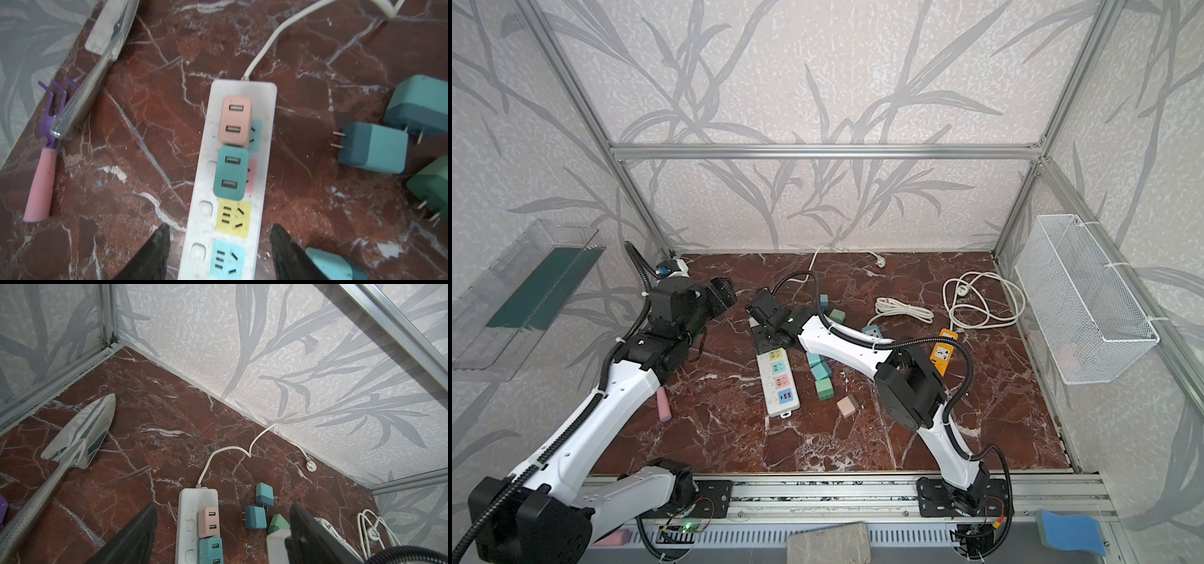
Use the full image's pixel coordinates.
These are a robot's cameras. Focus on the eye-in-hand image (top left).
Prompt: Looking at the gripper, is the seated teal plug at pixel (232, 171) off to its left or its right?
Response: Relative to my fingers, the seated teal plug at pixel (232, 171) is on my right.

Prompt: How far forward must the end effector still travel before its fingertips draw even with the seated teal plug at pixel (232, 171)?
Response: For the fingertips to be even with the seated teal plug at pixel (232, 171), the arm must advance 1.7 in.

